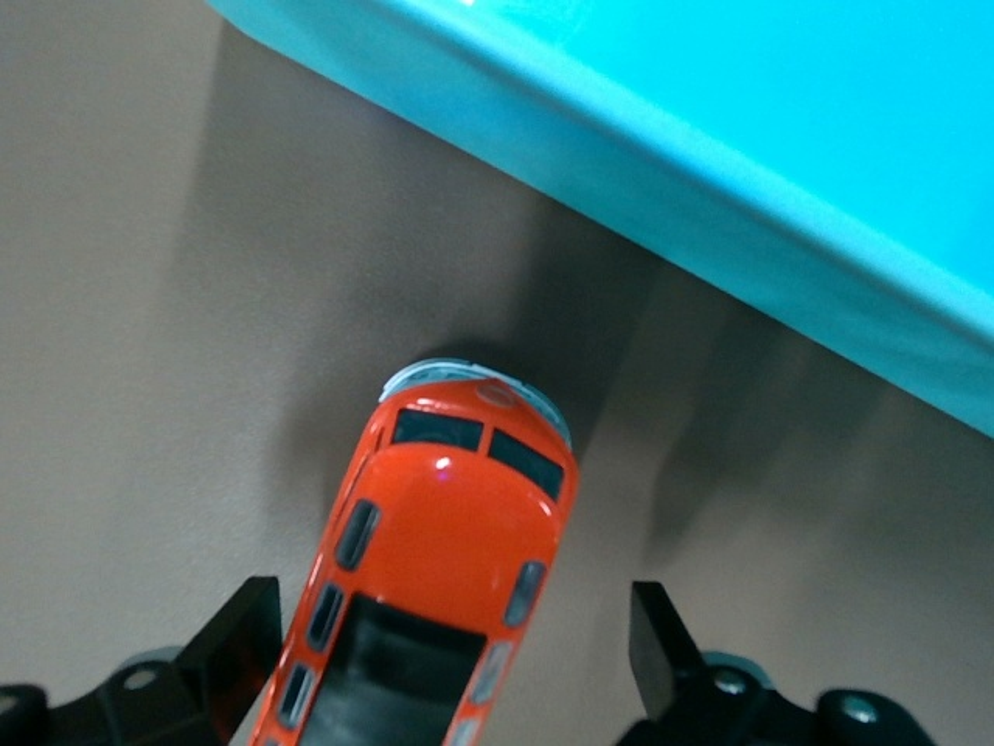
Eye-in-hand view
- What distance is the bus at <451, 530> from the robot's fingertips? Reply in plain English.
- That's about 5.6 cm.
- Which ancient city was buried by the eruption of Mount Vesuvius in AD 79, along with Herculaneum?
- Pompeii
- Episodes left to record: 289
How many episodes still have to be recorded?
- 289 episodes
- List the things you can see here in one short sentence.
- I can see an orange toy vehicle, a bright blue smooth-edged object, two black gripper fingers and a grey surface.
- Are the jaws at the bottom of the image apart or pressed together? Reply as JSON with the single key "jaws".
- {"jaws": "apart"}
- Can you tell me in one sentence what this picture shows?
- An orange toy van or bus sits on a grey surface between two black gripper fingers, with a bright blue object at the upper right.
